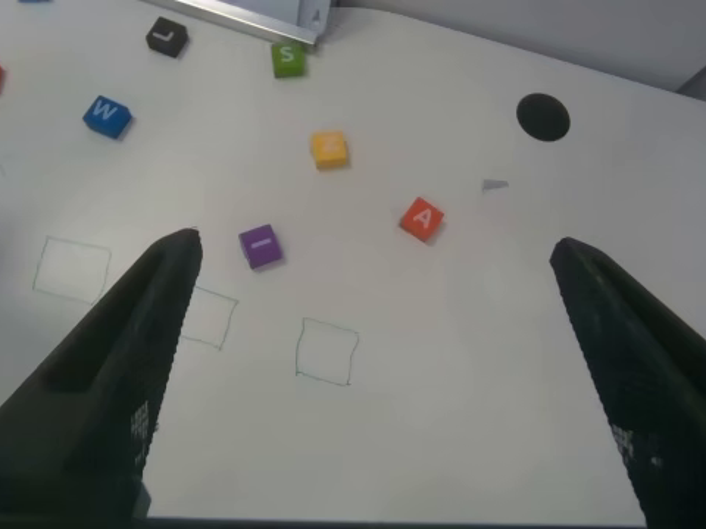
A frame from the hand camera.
Along the viewing axis, the point at x=422, y=254 lies beyond the point at x=403, y=503 by 3 inches.
Along the viewing axis, the point at x=465, y=146 lies beyond the point at x=180, y=432 by 5 inches.
The distance of the point at x=352, y=445 from the point at x=422, y=254 is about 7 inches.
Between the point at x=180, y=432 and the point at x=355, y=469, the distance is 6 inches.
